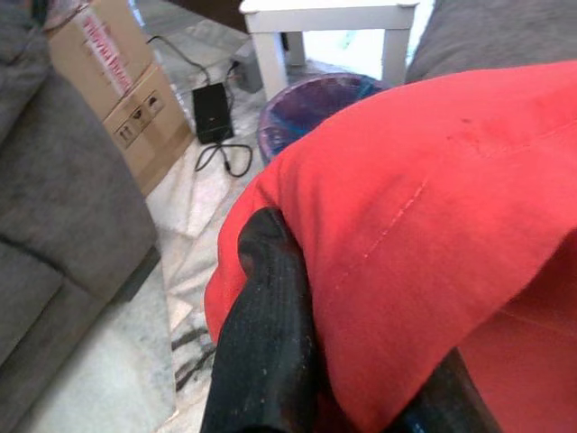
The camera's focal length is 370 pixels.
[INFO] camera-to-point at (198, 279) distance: 0.796 metres
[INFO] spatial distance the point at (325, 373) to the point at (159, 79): 0.891 metres
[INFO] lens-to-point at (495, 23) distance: 0.272 metres
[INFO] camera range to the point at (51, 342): 0.611 metres
